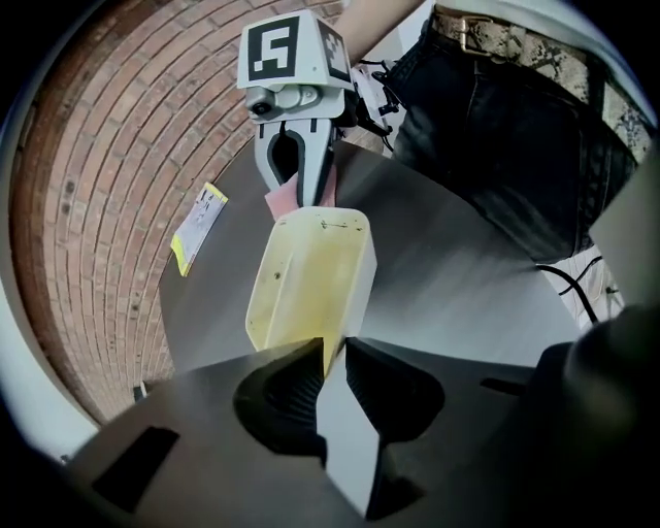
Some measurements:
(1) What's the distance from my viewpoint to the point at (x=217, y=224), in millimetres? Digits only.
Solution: 355
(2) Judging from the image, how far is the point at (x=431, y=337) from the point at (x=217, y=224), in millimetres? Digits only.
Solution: 507
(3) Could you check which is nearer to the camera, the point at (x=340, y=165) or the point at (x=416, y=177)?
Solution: point at (x=416, y=177)
